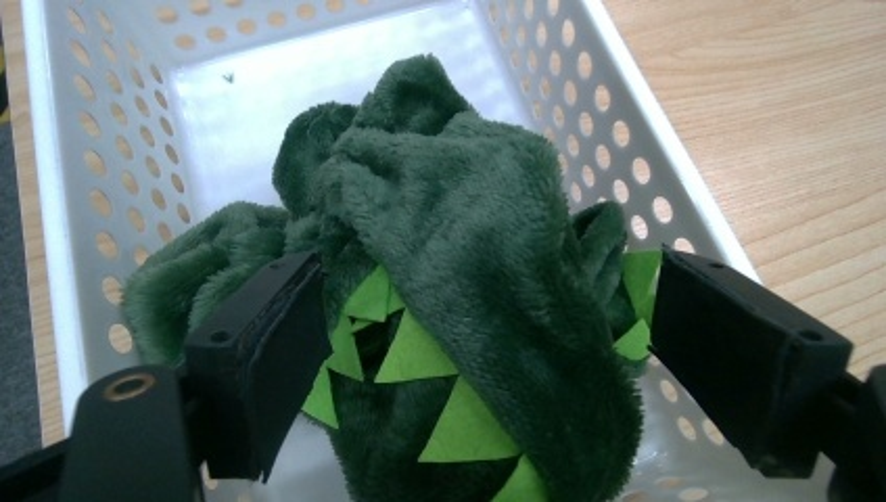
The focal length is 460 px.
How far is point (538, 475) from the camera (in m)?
0.085
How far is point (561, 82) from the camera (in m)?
0.172
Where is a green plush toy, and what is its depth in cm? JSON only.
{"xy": [475, 402], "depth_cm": 9.3}
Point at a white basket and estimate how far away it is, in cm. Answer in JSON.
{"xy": [174, 82], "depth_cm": 21.0}
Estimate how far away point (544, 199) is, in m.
0.094
